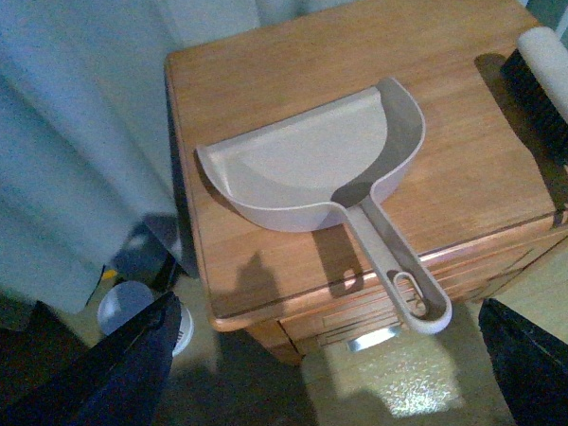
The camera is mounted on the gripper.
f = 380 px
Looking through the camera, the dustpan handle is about twenty-eight centimetres away.
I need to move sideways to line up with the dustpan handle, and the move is six centimetres right.
